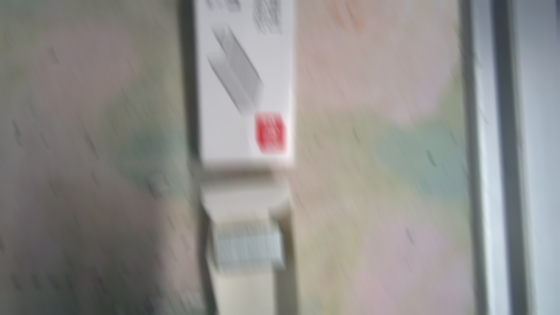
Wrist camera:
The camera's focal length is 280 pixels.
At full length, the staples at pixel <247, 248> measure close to 2cm.
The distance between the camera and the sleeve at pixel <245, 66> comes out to 9cm.
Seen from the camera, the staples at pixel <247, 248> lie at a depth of 9cm.
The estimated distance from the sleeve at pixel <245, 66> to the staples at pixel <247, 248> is 5cm.
